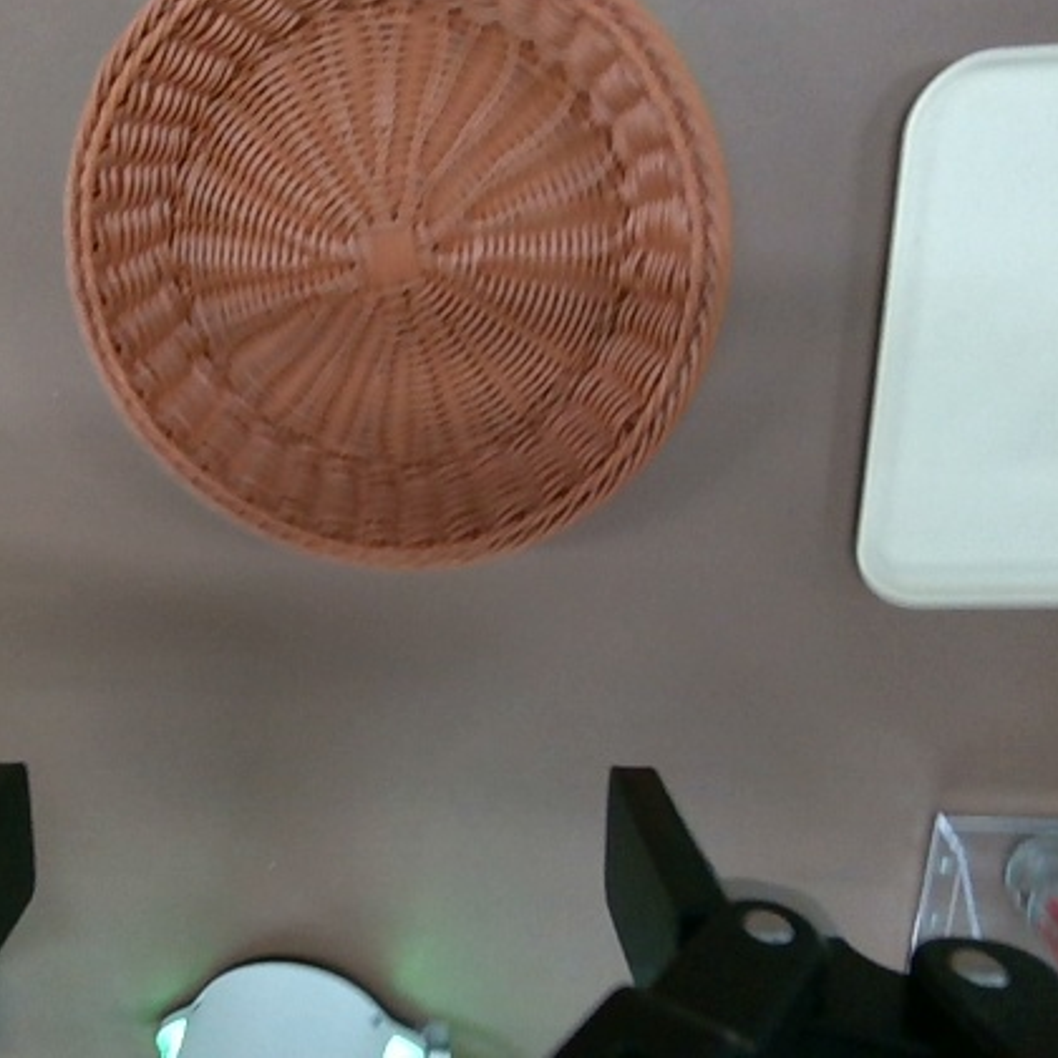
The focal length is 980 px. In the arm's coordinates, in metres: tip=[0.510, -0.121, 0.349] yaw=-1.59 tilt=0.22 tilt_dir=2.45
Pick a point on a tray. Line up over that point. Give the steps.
Tray: at (1049, 326)
Going straight down, the gripper lands at: (463, 348)
Gap right in the picture ≈ 0.273 m
Gap up in the picture ≈ 0.013 m
Picture right, in the arm's axes = (cos(yaw), sin(yaw)) = (cos(-1.59), sin(-1.59)) = (-0.019, -1.000)
Picture up, in the arm's axes = (-sin(yaw), cos(yaw)) = (1.000, -0.019)
Move = gap right · picture right + gap up · picture up = 0.273 · (-0.019, -1.000) + 0.013 · (1.000, -0.019) = (0.008, -0.273) m
Target = tip + move = (0.510, -0.121) + (0.008, -0.273) = (0.518, -0.394) m
Distance to move = √(0.008² + (-0.273)²) = 0.273 m
Already lined up (within 0.02 m)? 0.273 ≥ 0.02, so no
